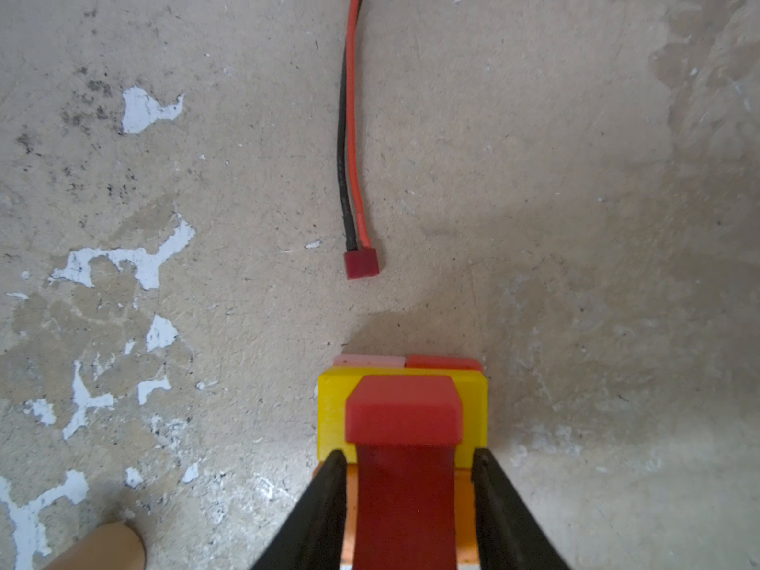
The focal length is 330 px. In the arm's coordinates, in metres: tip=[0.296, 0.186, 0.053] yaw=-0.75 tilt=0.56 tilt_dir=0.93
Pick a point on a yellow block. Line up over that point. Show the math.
Yellow block: pixel (332, 413)
Where the gripper would land: (411, 421)
Gap right in the image ≈ -0.026 m
Gap up in the image ≈ 0.012 m
Image right, in the arm's axes = (cos(yaw), sin(yaw)) = (cos(-0.75), sin(-0.75)) = (0.732, -0.682)
Image up, in the arm's axes = (-sin(yaw), cos(yaw)) = (0.682, 0.732)
Move = gap right * image right + gap up * image up = -0.026 * (0.732, -0.682) + 0.012 * (0.682, 0.732) = (-0.011, 0.027) m
New position = tip + move = (0.296, 0.186) + (-0.011, 0.027) = (0.285, 0.213) m
Distance to move = sqrt((-0.011)^2 + 0.027^2) = 0.029 m
Already lined up (within 0.02 m)? 0.029 >= 0.02, so no
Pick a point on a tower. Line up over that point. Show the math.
Tower: pixel (473, 408)
Where the gripper would land: (411, 421)
Gap right in the image ≈ 0.022 m
Gap up in the image ≈ 0.013 m
Image right, in the arm's axes = (cos(yaw), sin(yaw)) = (cos(-0.75), sin(-0.75)) = (0.732, -0.682)
Image up, in the arm's axes = (-sin(yaw), cos(yaw)) = (0.682, 0.732)
Move = gap right * image right + gap up * image up = 0.022 * (0.732, -0.682) + 0.013 * (0.682, 0.732) = (0.025, -0.005) m
New position = tip + move = (0.296, 0.186) + (0.025, -0.005) = (0.321, 0.181) m
Distance to move = sqrt(0.025^2 + (-0.005)^2) = 0.025 m
Already lined up (within 0.02 m)? 0.025 >= 0.02, so no
